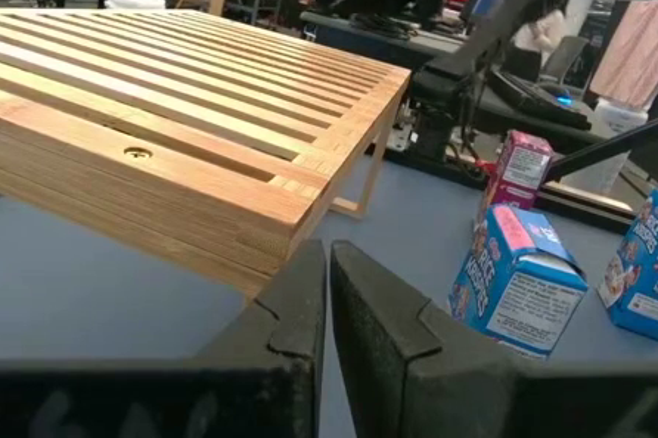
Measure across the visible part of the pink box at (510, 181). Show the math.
Actual span ~ 4.7 cm
Edge pixels: (493, 174), (536, 192)
Span in pixels = sqrt((536 - 493)**2 + (192 - 174)**2) = 47 px
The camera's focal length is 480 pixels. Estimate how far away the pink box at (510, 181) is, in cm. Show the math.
Distance = focal length * actual span / span in pixels = 480 * 4.7 / 47 = 48.0 cm
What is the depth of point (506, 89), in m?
1.14
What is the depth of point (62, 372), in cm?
3.5
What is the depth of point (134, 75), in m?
0.23
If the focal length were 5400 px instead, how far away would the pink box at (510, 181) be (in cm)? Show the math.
Distance = focal length * actual span / span in pixels = 5400 * 4.7 / 47 = 540.0 cm
